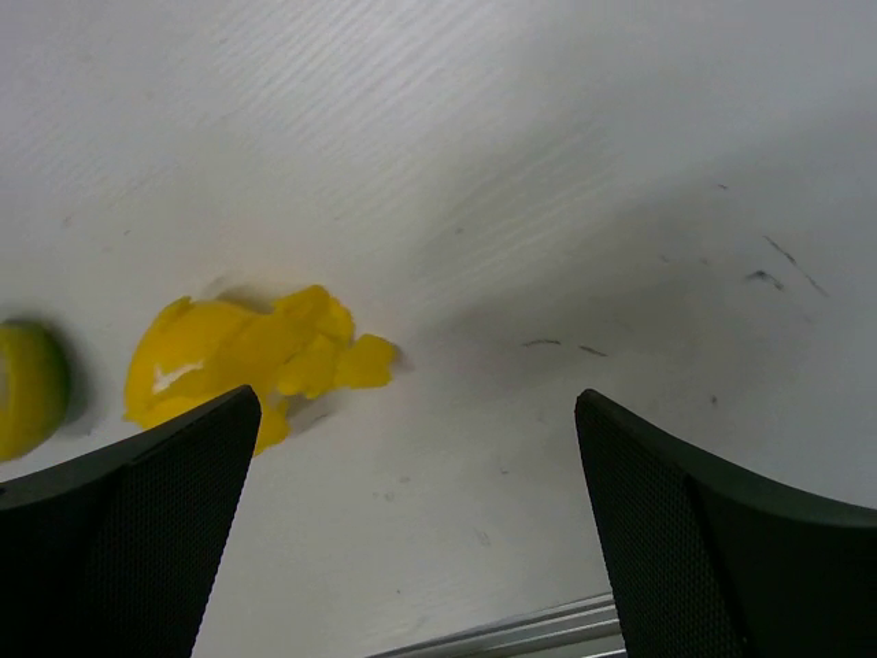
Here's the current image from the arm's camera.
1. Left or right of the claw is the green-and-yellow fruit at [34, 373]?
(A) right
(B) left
B
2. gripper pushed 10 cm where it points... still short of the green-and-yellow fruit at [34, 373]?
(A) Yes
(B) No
B
